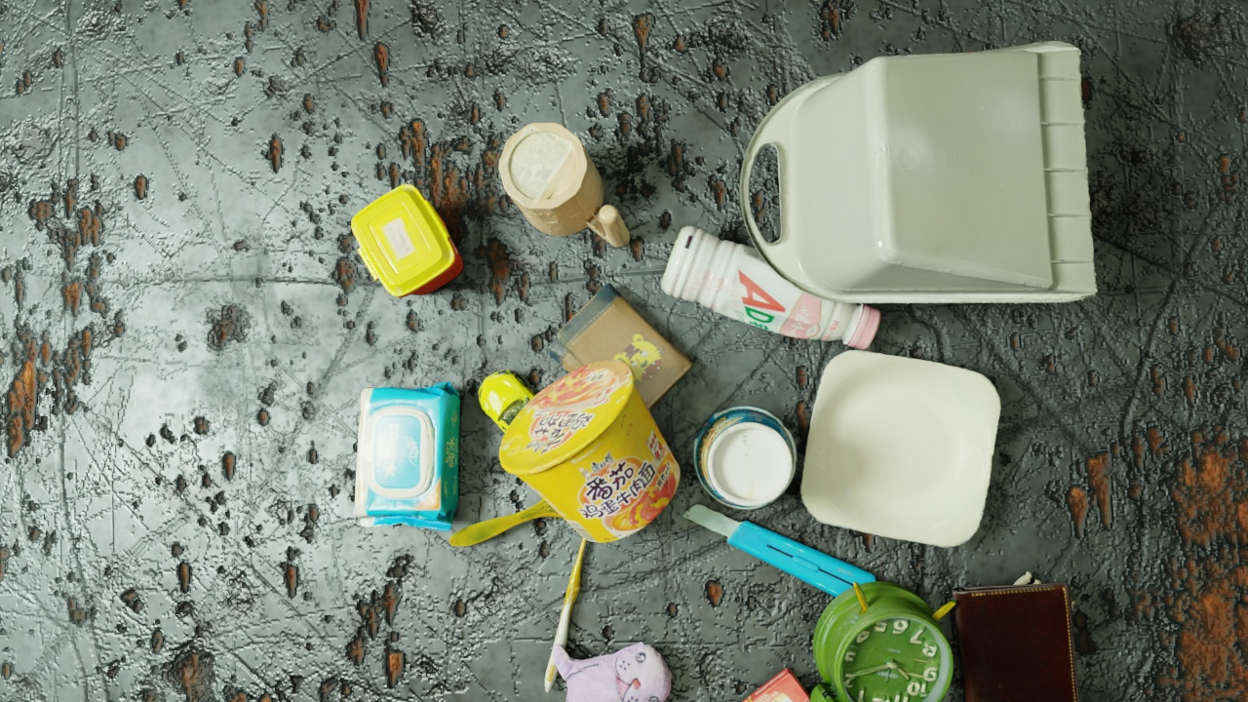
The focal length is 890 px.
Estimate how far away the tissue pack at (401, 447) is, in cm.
84.5
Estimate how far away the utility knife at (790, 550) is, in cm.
83.0
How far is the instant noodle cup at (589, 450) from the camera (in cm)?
78.7
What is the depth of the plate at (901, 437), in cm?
81.7
